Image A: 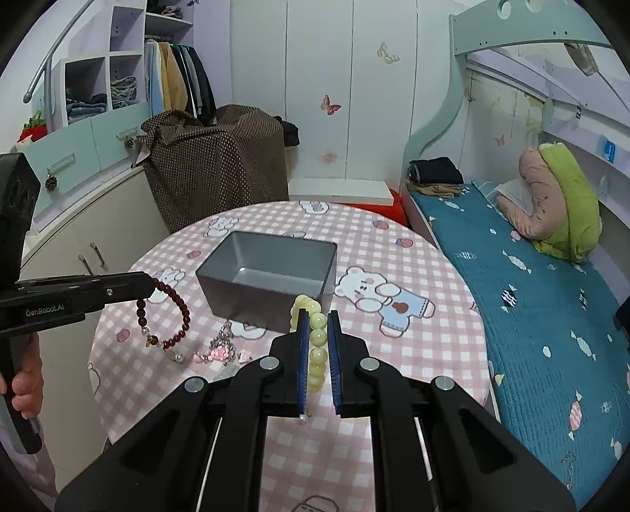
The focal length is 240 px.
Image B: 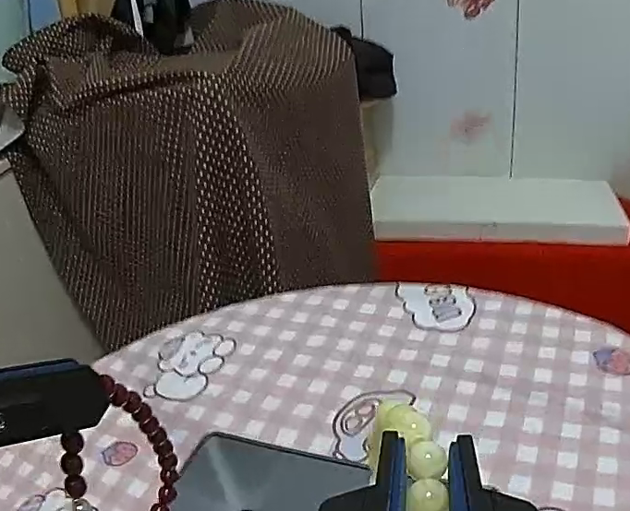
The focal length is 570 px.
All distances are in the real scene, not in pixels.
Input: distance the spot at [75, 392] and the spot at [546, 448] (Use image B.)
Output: Roughly 26.1 cm.
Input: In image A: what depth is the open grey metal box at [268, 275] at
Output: Roughly 33.7 cm.
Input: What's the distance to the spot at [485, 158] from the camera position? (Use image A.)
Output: Roughly 129.0 cm.
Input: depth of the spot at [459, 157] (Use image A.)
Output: Roughly 133.8 cm.
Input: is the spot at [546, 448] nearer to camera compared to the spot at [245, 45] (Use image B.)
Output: Yes.
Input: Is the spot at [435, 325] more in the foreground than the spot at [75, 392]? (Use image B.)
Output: No.
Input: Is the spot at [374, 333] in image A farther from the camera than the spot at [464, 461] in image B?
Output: Yes.
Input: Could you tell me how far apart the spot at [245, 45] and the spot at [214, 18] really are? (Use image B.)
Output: Roughly 48.0 cm.
